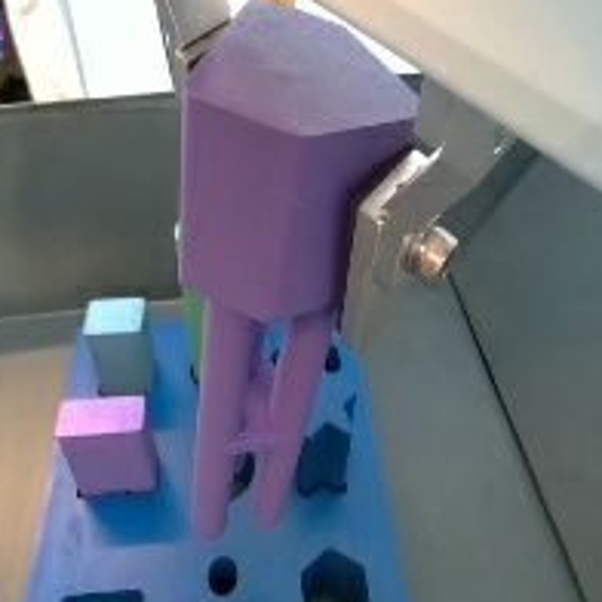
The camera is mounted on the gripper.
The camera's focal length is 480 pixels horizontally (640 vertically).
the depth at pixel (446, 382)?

17.3 inches

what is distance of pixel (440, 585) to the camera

13.3 inches

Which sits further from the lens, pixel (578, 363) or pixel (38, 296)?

pixel (38, 296)

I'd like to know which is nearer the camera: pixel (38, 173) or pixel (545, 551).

pixel (545, 551)

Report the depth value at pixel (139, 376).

13.6 inches

